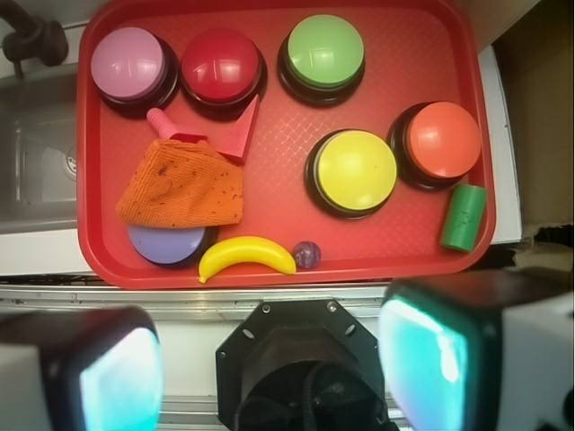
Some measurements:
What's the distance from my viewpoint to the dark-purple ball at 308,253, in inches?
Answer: Approximately 10.6 in.
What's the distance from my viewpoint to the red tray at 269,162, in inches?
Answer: Approximately 11.6 in.
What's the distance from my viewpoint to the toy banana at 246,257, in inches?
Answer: Approximately 10.6 in.
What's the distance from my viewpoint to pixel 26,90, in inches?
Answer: Approximately 11.4 in.
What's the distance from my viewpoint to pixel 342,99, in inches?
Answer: Approximately 11.6 in.
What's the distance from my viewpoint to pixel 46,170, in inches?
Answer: Approximately 11.3 in.
